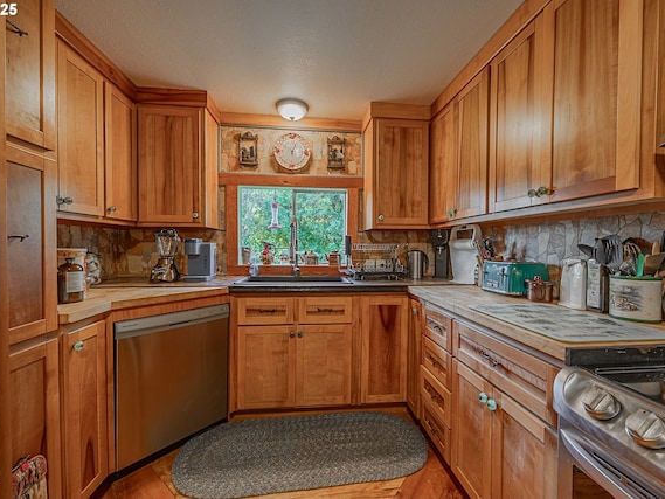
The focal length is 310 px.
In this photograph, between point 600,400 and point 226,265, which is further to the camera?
point 226,265

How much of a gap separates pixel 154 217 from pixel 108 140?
0.56 meters

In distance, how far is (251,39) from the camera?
5.57ft

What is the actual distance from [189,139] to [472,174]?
198 cm

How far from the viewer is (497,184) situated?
167cm

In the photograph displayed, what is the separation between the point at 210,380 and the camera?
1981 mm

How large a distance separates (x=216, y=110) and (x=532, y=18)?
219cm

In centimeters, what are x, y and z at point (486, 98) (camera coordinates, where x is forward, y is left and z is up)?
(175, -87, 85)

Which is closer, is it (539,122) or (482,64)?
(539,122)

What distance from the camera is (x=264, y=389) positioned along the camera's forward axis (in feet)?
6.98

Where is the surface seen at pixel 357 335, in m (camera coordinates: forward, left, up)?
(2.16, -0.17, -0.60)

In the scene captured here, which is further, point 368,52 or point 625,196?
point 368,52

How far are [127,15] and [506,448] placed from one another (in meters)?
2.53

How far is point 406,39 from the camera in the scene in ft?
5.54

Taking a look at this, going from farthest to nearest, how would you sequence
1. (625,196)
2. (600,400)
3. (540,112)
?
(540,112), (625,196), (600,400)

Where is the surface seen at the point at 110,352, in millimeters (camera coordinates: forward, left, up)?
(1555, 1092, -506)

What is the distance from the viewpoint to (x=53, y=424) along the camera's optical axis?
1.23m

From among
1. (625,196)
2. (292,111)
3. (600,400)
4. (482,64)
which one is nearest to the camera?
(600,400)

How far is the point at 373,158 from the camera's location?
2.47 metres

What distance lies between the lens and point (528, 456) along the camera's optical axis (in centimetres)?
101

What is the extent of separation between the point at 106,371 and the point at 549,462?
1.86m

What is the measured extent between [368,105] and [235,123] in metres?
1.14

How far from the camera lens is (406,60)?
188 cm
